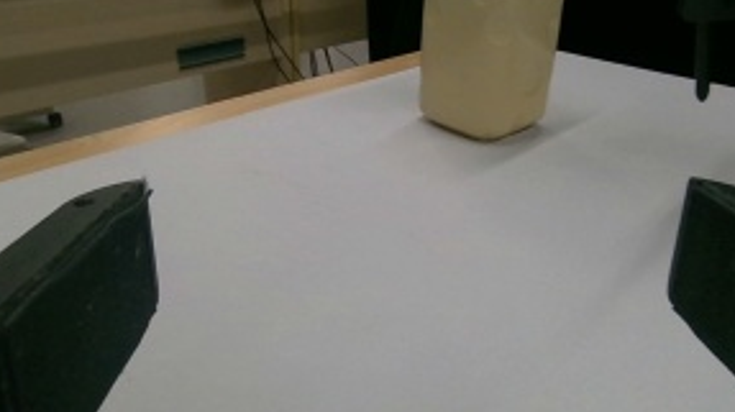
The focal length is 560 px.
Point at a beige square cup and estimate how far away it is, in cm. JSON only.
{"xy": [492, 14], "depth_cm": 37.1}
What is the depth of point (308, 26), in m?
1.704
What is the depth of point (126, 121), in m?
2.053
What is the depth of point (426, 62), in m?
0.424
